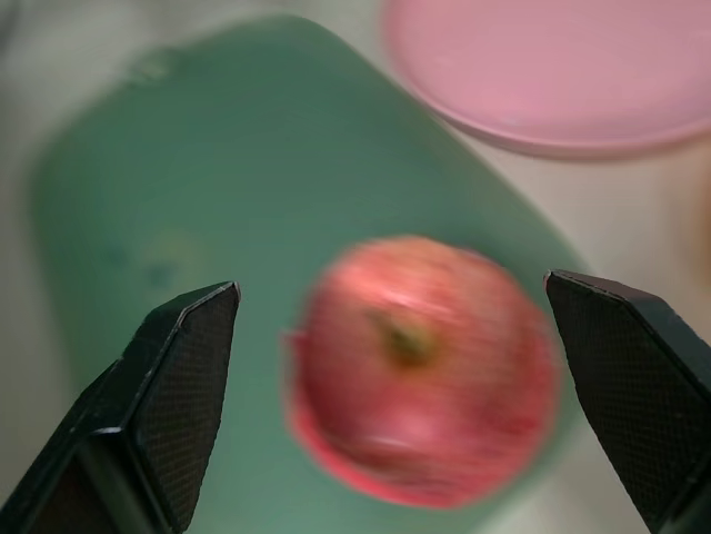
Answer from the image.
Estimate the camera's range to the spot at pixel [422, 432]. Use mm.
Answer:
118 millimeters
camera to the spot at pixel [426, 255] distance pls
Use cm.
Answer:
13 centimeters
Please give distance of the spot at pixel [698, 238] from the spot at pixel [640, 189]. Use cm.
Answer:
3 centimeters
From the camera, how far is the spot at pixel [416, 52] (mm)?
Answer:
247 millimeters
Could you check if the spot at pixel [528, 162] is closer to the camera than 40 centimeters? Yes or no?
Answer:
yes
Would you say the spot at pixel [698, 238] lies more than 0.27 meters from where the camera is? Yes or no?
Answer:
no
